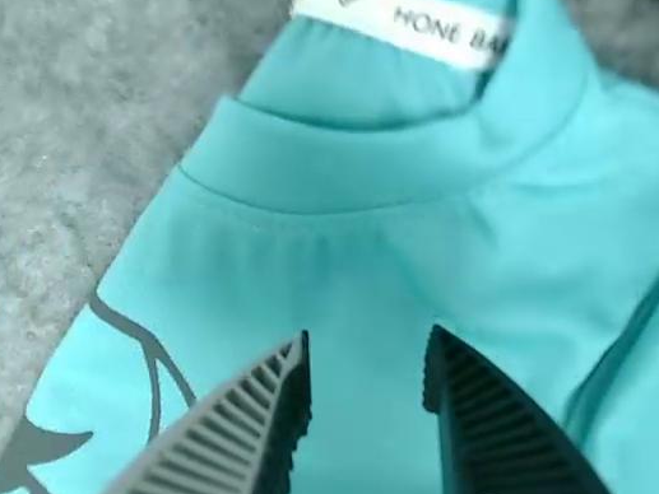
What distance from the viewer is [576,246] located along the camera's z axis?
14.2 centimetres

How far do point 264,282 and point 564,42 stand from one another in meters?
0.095

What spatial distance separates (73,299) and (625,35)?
6.27 inches

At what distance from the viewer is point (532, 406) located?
0.099 meters

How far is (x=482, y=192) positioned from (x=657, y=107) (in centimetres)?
4.6

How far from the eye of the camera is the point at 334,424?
151 mm

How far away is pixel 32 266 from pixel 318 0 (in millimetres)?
105

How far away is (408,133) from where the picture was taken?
0.143 m

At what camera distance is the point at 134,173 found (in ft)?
0.518

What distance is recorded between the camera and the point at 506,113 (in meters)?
0.139

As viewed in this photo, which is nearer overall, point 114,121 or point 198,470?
point 198,470

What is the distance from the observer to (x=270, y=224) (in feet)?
0.491

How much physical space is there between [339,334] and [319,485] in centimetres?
4.1

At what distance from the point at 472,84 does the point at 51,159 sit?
11.4 centimetres

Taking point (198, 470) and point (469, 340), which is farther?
point (469, 340)

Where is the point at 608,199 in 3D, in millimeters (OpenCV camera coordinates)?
(69, -12, 141)

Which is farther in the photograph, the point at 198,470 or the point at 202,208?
the point at 202,208

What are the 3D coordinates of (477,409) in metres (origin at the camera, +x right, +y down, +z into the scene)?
(0.026, 0.029, 0.100)

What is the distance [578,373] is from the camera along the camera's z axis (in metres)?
0.142

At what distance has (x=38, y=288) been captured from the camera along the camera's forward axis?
0.535 feet

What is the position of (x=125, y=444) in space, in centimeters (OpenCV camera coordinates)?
(-5.5, 5.3, 15.7)
